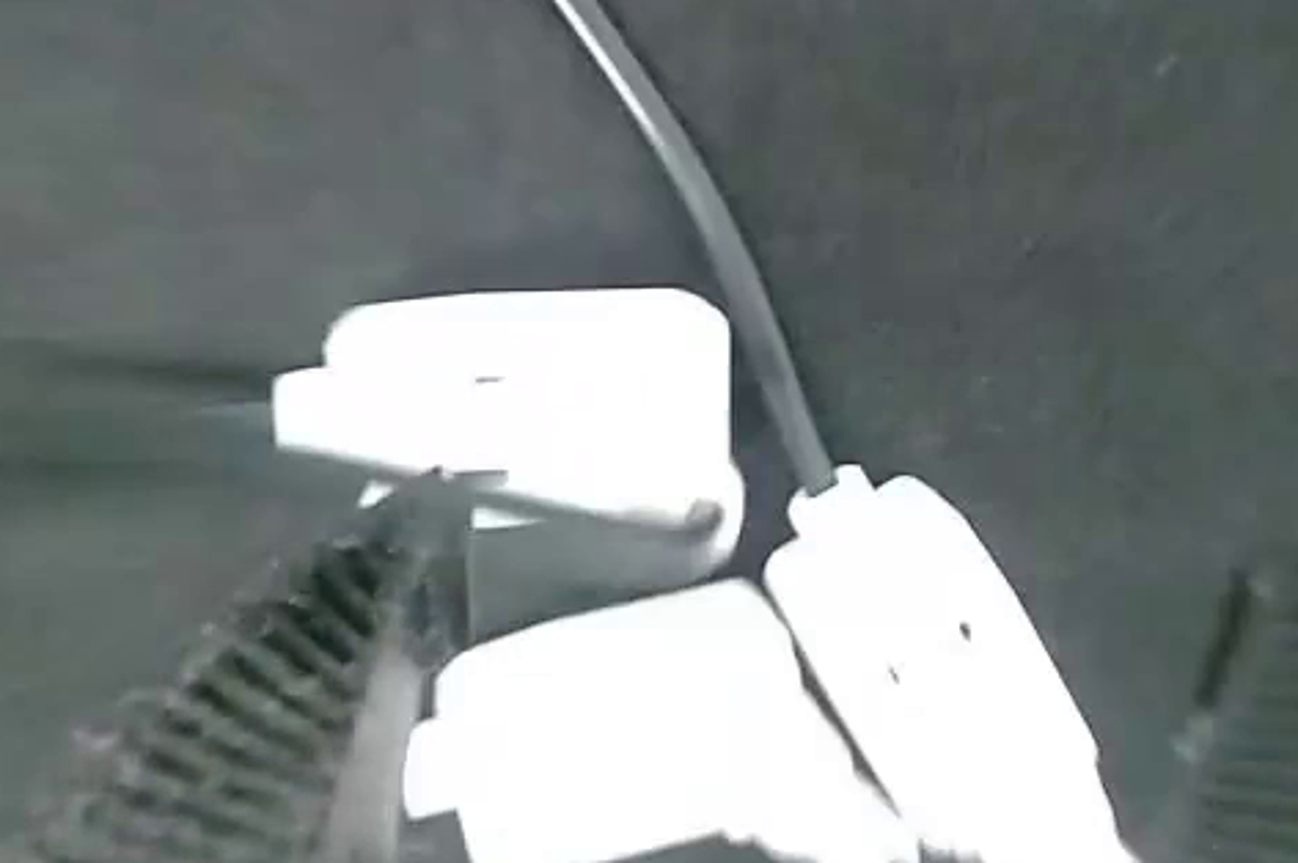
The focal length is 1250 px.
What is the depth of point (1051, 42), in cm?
17.1
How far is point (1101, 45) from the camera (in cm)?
17.2
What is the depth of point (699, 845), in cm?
19.4
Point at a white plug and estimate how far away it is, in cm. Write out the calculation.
Pixel: (941, 671)
Edges: (862, 751), (1041, 644)
Span in the image = √((1041 − 862)² + (751 − 644)²) = 209 px
Actual span ≈ 3.2 cm
Depth = focal length × actual span / span in the image = 1250 × 3.2 / 209 = 19.1 cm
